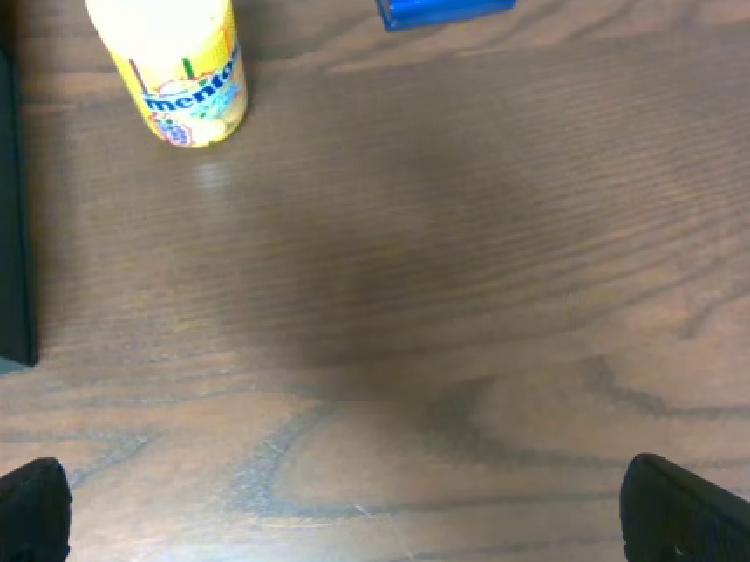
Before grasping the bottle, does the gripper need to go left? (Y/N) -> Y
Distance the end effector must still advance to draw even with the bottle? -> 16.9 cm
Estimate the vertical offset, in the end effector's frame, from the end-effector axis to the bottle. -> Up 7.5 cm
